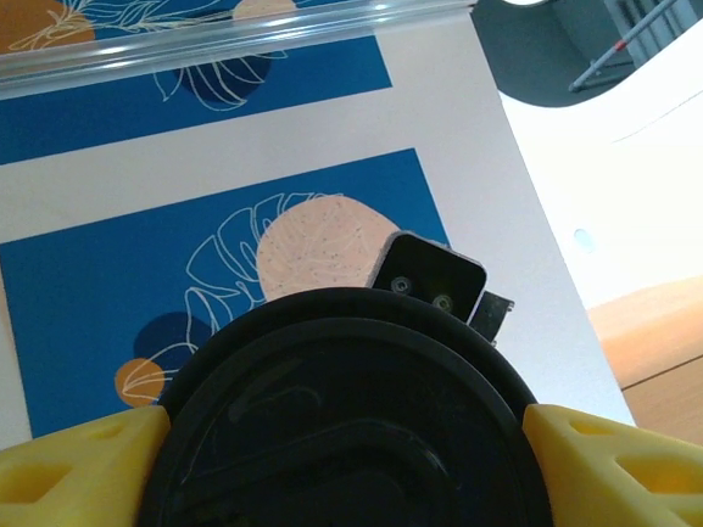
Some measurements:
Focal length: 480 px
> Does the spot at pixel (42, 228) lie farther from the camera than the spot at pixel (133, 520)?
yes
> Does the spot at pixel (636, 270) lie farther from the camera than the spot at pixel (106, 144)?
yes
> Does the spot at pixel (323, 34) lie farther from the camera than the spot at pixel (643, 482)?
yes
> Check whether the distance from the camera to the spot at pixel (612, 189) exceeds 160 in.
no
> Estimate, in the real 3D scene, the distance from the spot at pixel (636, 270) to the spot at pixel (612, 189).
12.2 in
